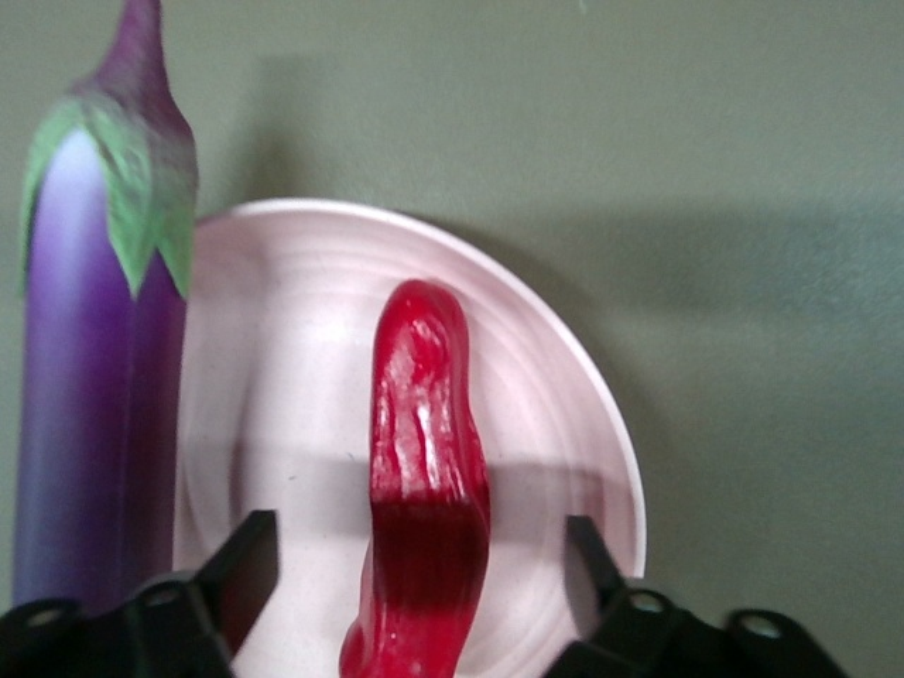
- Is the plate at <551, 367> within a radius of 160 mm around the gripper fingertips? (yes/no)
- Yes.
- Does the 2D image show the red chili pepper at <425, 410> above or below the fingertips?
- Above.
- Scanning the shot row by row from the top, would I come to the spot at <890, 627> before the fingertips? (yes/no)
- No.
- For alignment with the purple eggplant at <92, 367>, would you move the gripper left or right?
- Left.
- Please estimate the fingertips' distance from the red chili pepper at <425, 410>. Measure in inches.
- Approximately 1.9 in.
